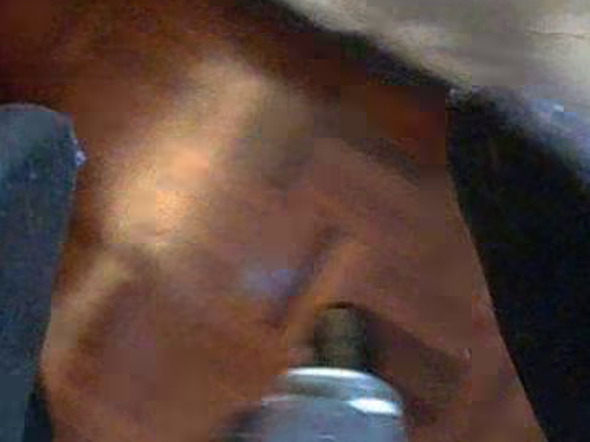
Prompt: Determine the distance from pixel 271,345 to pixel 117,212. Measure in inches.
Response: 8.0 in

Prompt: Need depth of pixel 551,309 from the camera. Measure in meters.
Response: 0.076 m

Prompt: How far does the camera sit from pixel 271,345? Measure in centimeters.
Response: 65.3 cm

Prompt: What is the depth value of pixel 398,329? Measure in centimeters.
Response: 64.5 cm

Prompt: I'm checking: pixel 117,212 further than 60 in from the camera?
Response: no

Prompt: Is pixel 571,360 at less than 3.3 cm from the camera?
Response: no

